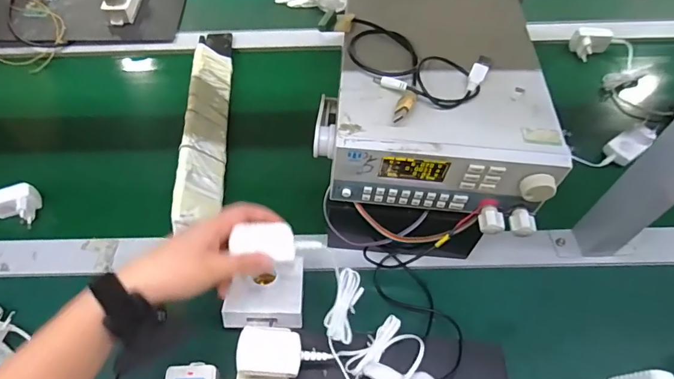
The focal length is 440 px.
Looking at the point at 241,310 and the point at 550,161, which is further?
the point at 241,310

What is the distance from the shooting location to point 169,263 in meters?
0.350

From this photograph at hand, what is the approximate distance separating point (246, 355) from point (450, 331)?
0.753 feet

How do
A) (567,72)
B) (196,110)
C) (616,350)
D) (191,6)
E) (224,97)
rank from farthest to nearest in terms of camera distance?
(191,6), (567,72), (224,97), (196,110), (616,350)

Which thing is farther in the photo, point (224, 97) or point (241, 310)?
point (224, 97)

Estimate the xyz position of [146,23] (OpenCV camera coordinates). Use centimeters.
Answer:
(-37.7, -32.8, 83.0)

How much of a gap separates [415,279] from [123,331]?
13.62 inches

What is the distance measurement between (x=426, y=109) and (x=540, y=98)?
0.393 feet

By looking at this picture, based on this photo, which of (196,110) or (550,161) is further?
(196,110)

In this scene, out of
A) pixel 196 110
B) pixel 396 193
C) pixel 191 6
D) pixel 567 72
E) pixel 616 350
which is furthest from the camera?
pixel 191 6

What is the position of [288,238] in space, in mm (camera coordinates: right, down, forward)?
(-47, 46, 407)

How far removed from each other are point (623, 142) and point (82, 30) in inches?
38.41

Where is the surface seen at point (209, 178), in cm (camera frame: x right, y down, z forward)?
(-18.1, -1.6, 60.1)

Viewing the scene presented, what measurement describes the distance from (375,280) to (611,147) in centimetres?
42.2

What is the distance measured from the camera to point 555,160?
1.357 feet

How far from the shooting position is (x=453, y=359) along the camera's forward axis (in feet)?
1.560

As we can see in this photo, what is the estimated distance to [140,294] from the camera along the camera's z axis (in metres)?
0.335

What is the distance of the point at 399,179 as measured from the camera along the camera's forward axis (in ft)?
1.454

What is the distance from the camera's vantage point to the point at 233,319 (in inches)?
18.73

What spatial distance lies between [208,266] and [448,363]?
10.91 inches

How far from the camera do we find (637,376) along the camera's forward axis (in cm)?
45.7

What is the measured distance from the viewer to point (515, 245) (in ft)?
1.943

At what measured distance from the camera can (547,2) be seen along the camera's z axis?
43.14 inches
